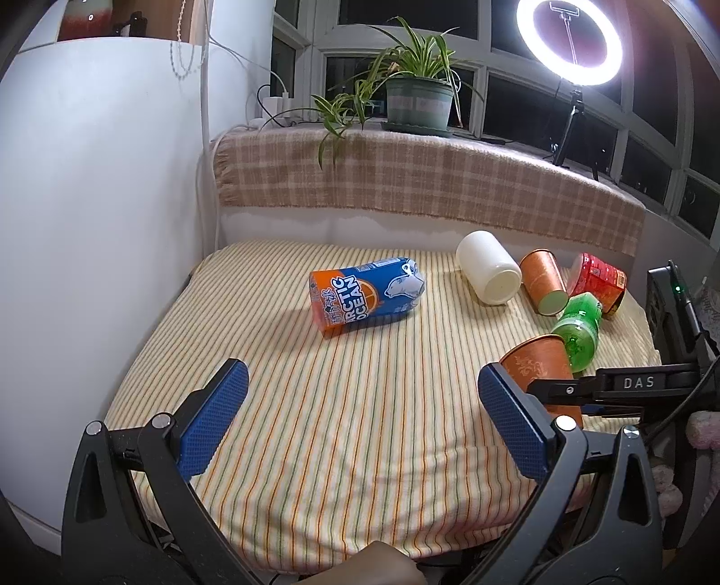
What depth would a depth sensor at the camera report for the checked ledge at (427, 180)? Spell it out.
Forty-one centimetres.

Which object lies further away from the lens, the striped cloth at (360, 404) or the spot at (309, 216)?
The spot at (309, 216).

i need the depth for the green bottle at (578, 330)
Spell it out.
Twenty-two centimetres.

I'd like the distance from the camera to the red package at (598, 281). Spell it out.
Thirty-one centimetres.

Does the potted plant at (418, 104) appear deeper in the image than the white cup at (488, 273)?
Yes.

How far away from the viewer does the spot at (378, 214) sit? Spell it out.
Forty-six centimetres.

